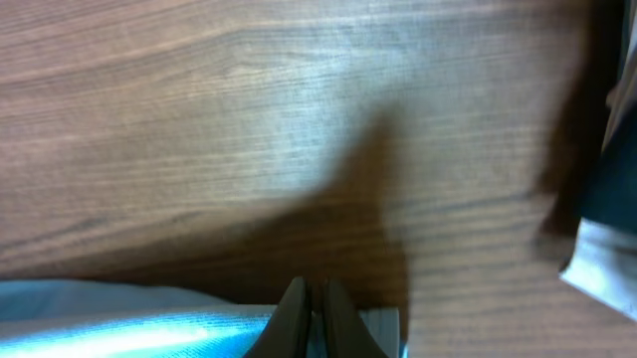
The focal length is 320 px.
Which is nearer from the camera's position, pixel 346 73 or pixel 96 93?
pixel 346 73

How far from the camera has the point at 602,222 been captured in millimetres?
124

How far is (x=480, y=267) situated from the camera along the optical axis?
180mm

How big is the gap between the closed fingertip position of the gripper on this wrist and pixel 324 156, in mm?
97

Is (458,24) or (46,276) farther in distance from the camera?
(46,276)

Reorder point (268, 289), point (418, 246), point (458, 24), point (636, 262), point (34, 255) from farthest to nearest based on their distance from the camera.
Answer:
point (34, 255)
point (268, 289)
point (418, 246)
point (458, 24)
point (636, 262)

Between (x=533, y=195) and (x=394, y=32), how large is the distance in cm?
11.1

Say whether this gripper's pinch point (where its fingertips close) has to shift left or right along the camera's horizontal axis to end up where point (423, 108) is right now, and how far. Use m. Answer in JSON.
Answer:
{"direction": "right", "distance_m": 0.056}

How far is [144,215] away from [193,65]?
3.93 inches

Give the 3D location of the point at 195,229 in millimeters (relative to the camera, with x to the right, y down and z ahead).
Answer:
(-75, 32, 203)

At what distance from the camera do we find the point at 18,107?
203mm

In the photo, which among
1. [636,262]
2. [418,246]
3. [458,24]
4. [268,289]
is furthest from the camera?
[268,289]

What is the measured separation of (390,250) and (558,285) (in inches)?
3.66

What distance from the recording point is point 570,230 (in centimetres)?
16.9

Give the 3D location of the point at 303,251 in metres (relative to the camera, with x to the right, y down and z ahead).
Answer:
(-0.008, 0.044, 0.195)

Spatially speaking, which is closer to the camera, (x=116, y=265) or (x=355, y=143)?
(x=355, y=143)

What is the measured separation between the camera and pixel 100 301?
0.213 meters

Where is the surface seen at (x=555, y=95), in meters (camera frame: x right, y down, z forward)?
(0.117, -0.040, 0.156)

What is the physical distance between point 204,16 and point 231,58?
0.085ft

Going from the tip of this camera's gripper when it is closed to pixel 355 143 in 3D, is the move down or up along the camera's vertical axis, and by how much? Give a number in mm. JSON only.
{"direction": "up", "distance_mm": 53}

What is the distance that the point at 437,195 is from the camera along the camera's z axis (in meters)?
0.175

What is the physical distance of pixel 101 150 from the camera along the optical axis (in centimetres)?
20.0

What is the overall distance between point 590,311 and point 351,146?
160 mm

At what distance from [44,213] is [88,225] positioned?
0.110ft

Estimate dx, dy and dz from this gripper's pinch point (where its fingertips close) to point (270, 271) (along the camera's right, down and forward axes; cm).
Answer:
(-2.8, 2.4, 10.6)

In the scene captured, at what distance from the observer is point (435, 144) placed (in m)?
0.170

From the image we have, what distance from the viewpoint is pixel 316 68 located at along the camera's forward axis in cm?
17.0
